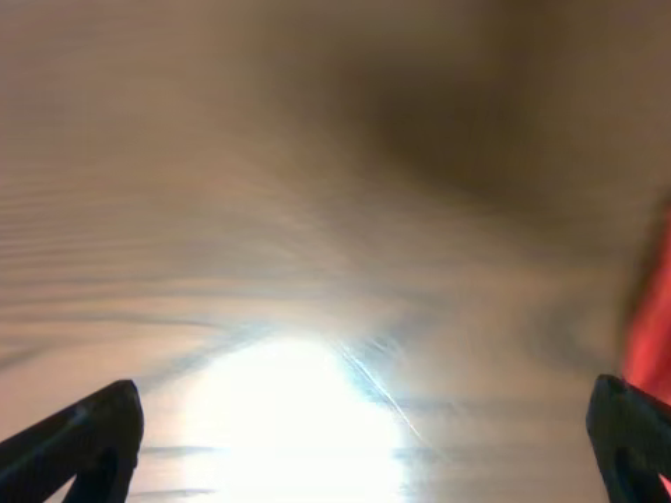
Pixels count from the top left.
Operator: Is it more than 11 centimetres from the camera to the spot at pixel (x=343, y=210)? (yes/no)
Robot: Yes
Operator: From the camera, how far is the spot at pixel (x=290, y=49)? Reply in plain English.
Robot: Relative to the camera, the spot at pixel (x=290, y=49) sits at a depth of 21.2 centimetres.
Operator: Estimate the distance from the camera to the spot at pixel (x=366, y=74). Reply in plain English.
Robot: From where the picture was taken, the spot at pixel (x=366, y=74) is about 20.9 centimetres away.
Operator: Give me the depth of the spot at pixel (x=190, y=404). Reply in plain English.
Robot: The z-distance from the camera to the spot at pixel (x=190, y=404) is 22.4 centimetres.
Operator: Say the depth of the spot at pixel (x=32, y=155). Reply in plain English.
Robot: The z-distance from the camera to the spot at pixel (x=32, y=155) is 22.6 centimetres.
Operator: How far off is the spot at pixel (x=143, y=481) from the spot at pixel (x=32, y=155)? Reply in plain English.
Robot: Taking depth into account, the spot at pixel (x=32, y=155) and the spot at pixel (x=143, y=481) are 16.8 centimetres apart.
